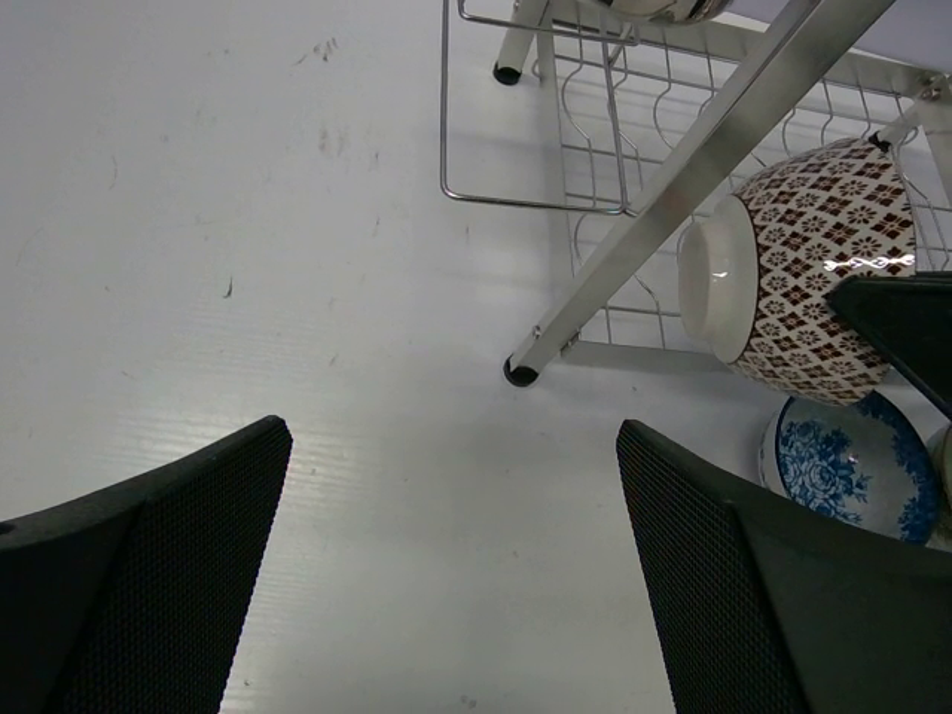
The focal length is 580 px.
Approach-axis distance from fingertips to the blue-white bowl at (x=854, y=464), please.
12.2 cm
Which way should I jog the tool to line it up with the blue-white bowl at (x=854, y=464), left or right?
Right
